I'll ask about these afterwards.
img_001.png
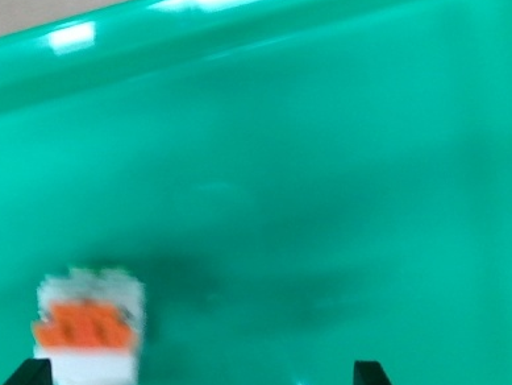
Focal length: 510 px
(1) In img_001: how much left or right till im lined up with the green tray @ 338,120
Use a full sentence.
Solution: Centering the tool tip on the green tray @ 338,120 calls for a sideways translation of 5.1 cm right.
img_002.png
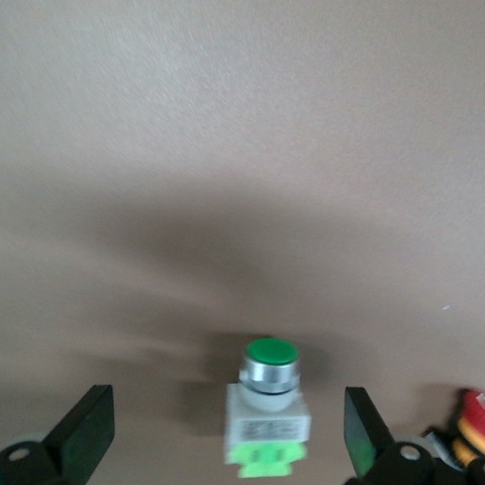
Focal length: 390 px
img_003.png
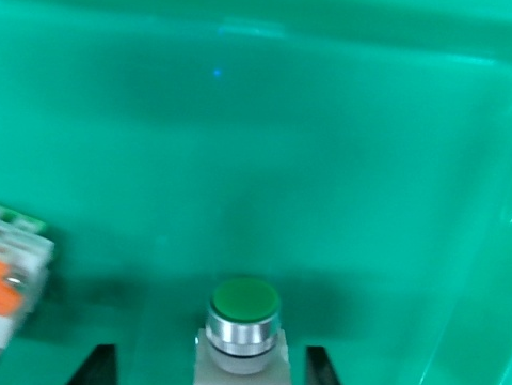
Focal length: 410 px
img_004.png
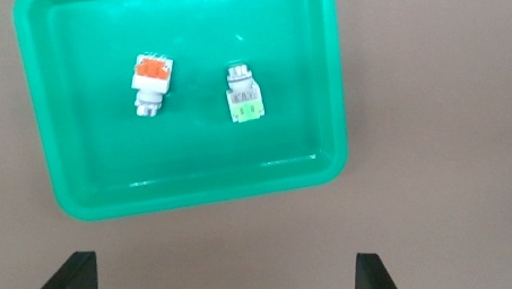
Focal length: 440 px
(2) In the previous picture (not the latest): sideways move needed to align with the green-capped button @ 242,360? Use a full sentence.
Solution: The sideways correction needed to align the end effector with the green-capped button @ 242,360 is 1.2 cm right.
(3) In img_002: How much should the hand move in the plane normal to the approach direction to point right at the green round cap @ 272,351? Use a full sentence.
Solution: For the TCP to aim directly at the green round cap @ 272,351, the required in-plane correction is 1.9 cm right and 0.8 cm up.
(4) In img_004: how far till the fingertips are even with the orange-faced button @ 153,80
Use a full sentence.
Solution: The approach-axis offset between the TCP and the orange-faced button @ 153,80 is 30.5 cm.
